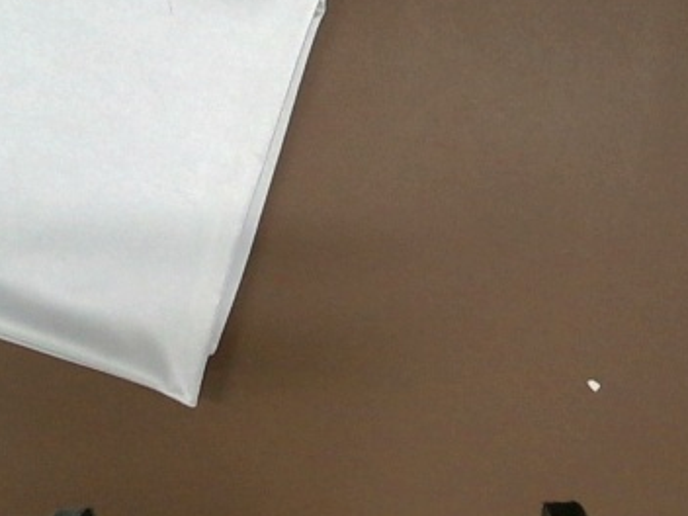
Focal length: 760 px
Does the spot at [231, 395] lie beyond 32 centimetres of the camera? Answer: yes
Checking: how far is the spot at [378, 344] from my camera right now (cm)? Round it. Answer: about 60 centimetres
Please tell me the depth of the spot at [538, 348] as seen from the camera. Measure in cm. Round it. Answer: about 60 centimetres
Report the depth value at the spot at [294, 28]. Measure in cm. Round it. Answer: about 57 centimetres
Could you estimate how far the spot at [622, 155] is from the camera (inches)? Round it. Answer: about 23 inches
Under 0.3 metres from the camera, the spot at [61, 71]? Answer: no
